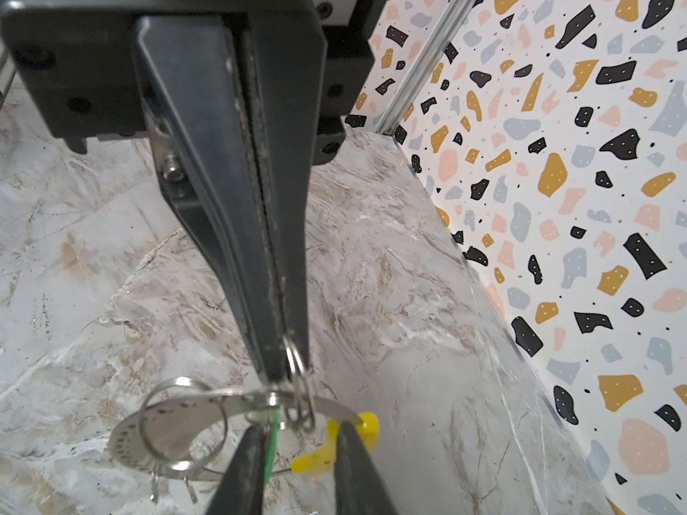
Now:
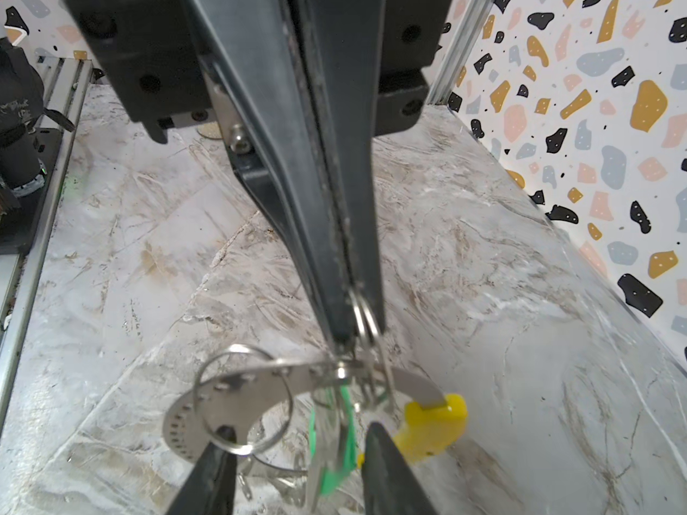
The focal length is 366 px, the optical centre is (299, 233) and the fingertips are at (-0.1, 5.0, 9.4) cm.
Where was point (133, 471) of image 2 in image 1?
[21, 478]
